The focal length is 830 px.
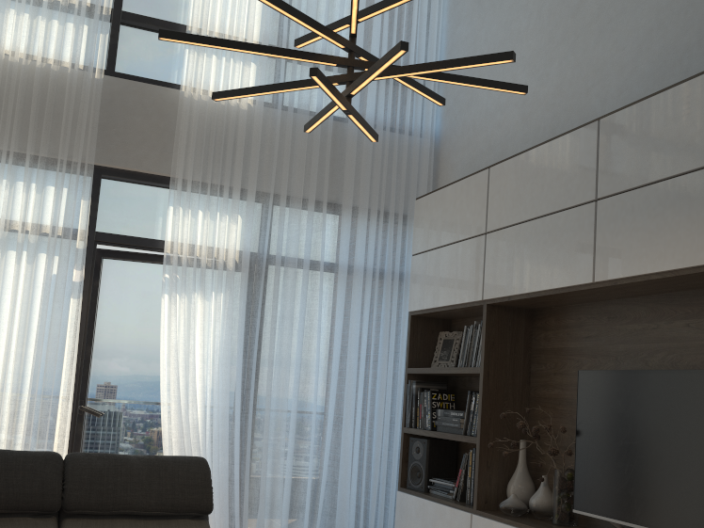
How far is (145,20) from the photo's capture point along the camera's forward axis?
5.82m

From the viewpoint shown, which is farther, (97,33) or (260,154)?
(260,154)

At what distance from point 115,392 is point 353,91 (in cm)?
372

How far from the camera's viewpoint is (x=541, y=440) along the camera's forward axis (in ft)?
15.1

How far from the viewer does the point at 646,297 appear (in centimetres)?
396

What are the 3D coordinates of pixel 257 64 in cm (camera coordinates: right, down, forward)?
(-66, -139, 586)

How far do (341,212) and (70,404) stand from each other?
7.31 ft

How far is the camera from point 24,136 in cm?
533

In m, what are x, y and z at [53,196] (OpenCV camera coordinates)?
(-1.90, -0.43, 5.35)

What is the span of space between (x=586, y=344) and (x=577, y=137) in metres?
1.08

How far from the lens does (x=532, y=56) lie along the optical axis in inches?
206

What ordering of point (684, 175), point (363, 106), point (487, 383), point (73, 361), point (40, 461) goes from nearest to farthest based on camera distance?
1. point (684, 175)
2. point (40, 461)
3. point (487, 383)
4. point (73, 361)
5. point (363, 106)

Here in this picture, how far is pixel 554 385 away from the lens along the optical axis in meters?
4.55

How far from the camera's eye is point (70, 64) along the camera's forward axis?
538 centimetres

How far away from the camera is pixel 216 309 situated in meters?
5.47

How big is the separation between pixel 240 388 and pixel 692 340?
292 cm

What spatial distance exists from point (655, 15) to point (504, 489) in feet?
8.63

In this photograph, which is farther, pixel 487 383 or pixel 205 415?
pixel 205 415

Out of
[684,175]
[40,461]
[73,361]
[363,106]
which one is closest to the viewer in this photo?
[684,175]

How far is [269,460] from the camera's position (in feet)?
18.4

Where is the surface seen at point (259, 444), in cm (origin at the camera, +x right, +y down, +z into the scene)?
(-62, 121, 557)

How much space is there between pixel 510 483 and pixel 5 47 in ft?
13.2

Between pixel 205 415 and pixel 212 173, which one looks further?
pixel 212 173
